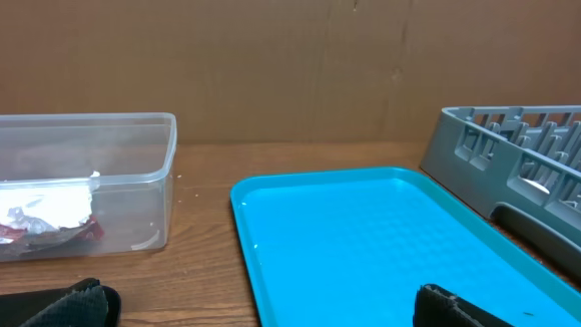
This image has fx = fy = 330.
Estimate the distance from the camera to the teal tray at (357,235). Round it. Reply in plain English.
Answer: The z-distance from the camera to the teal tray is 0.39m.
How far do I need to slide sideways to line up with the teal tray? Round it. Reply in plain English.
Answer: Centering the tool tip on the teal tray calls for a sideways translation of 0.11m to the right.
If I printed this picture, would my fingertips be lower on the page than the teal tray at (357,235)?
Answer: Yes.
